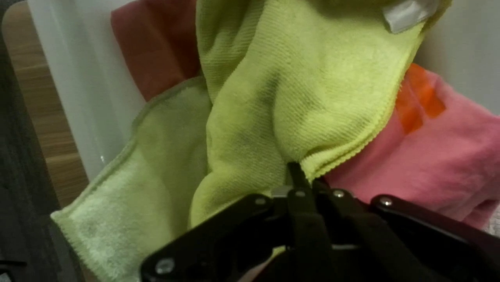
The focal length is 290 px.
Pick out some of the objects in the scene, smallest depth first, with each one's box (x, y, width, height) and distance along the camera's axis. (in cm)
1. pale green cloth: [52, 0, 374, 282]; 15.0 cm
2. pink cloth: [325, 65, 175, 163]; 15.6 cm
3. white plastic bin: [28, 0, 472, 180]; 16.9 cm
4. pink cloth: [111, 0, 89, 101]; 19.5 cm

